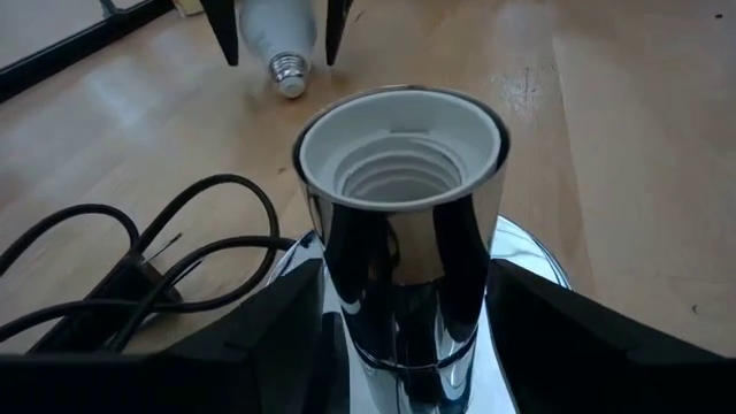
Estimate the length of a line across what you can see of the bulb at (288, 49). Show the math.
True size ≈ 4.7 cm
Endpoints: (248, 49), (312, 49)
Apparent size = 312 - 248 = 64 px
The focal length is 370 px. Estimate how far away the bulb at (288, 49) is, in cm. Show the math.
Distance from the camera = focal length * true size / apparent size = 370 * 4.7 / 64 = 27.2 cm
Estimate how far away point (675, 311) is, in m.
0.123
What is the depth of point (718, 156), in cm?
17.1
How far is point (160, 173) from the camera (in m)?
0.227
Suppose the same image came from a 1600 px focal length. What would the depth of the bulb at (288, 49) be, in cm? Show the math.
Distance from the camera = focal length * true size / apparent size = 1600 * 4.7 / 64 = 117.5 cm
